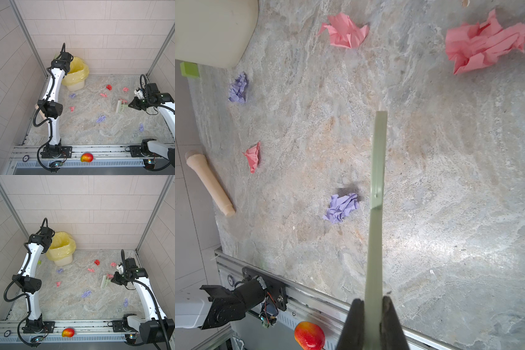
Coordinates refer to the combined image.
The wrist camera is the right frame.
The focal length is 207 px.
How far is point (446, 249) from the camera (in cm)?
27.8
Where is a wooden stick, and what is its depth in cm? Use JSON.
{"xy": [209, 181], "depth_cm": 61.6}
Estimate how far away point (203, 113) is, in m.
0.613
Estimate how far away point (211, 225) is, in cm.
74.6
